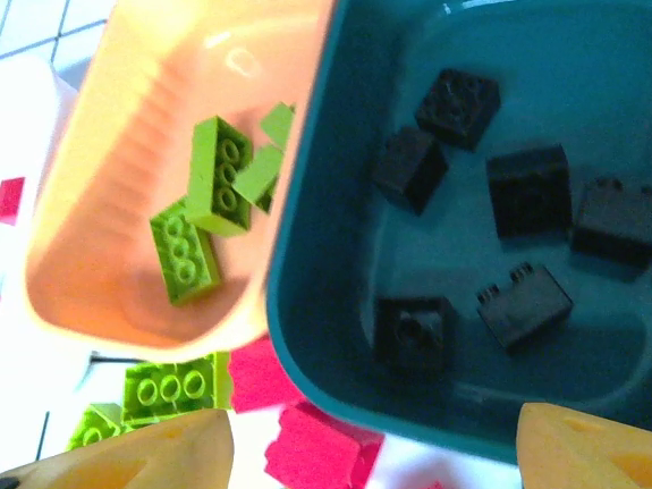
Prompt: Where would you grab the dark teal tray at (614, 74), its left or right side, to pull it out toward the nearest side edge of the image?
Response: Right.

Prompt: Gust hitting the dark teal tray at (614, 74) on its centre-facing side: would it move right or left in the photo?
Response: Right.

